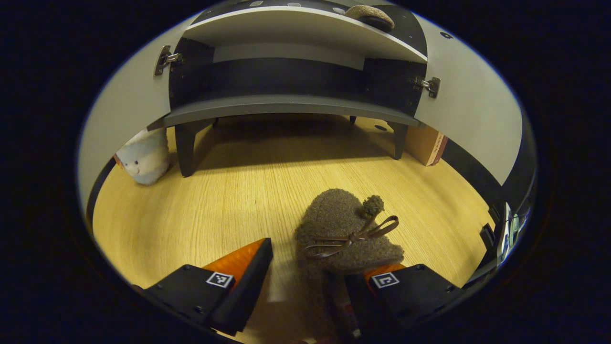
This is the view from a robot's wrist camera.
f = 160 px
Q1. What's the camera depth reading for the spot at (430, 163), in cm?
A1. 37.8 cm

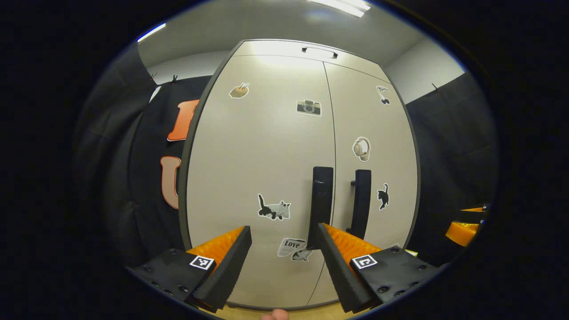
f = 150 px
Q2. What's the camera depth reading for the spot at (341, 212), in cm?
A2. 20.7 cm

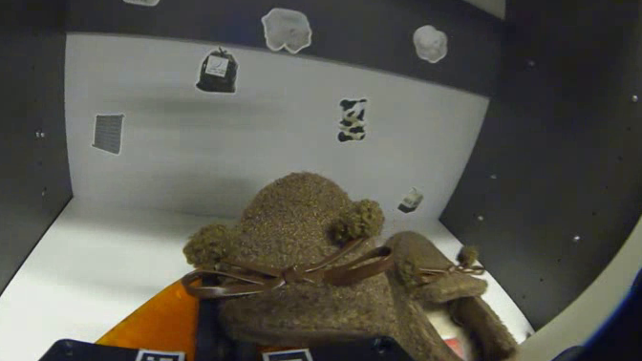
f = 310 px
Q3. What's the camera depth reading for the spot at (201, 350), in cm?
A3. 7.6 cm

